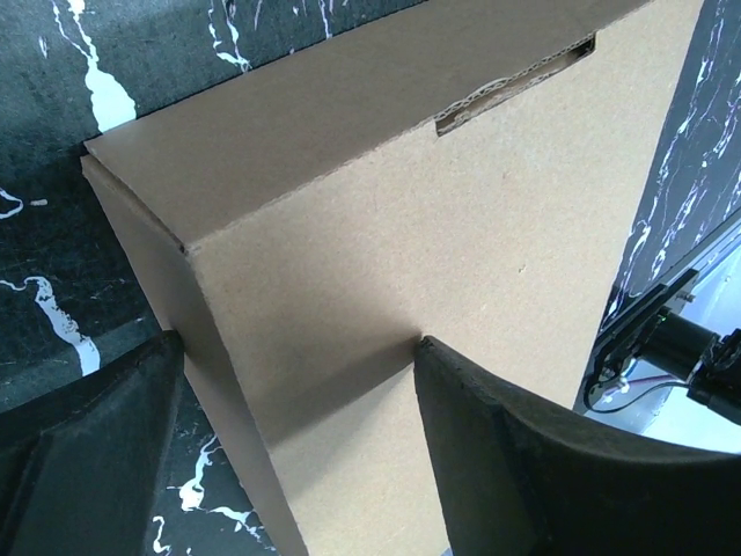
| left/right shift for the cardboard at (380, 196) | right: 1.9 centimetres |
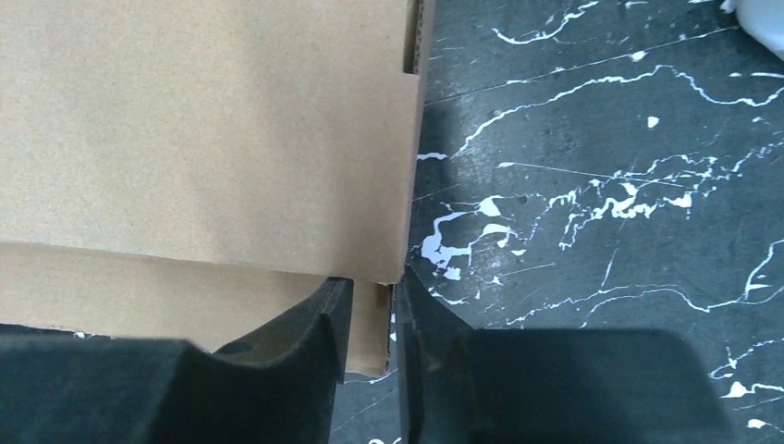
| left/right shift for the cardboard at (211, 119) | left: 4.3 centimetres |
